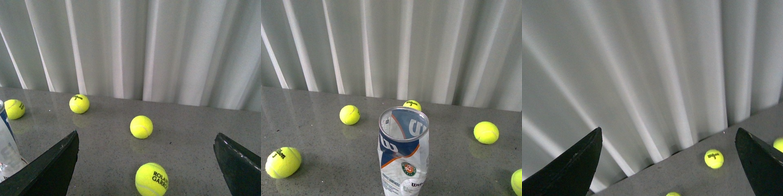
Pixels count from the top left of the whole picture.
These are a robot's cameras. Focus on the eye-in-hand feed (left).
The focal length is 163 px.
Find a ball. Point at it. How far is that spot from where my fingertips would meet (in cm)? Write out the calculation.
Where the fingertips would meet: at (143, 136), depth ≈ 10.0 cm
Ball: at (151, 179), depth ≈ 30.0 cm
Ahead = object depth − fingertip depth = 30.0 − 10.0 = 20.0 cm
Right of the fingertips ≈ 3.1 cm
Down from the fingertips ≈ 12.4 cm
Distance = √(ahead² + right² + down²) = √(20.0² + 3.1² + 12.4²) = 23.7 cm
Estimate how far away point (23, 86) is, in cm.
74.0
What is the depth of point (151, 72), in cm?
60.5
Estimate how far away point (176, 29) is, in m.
0.533
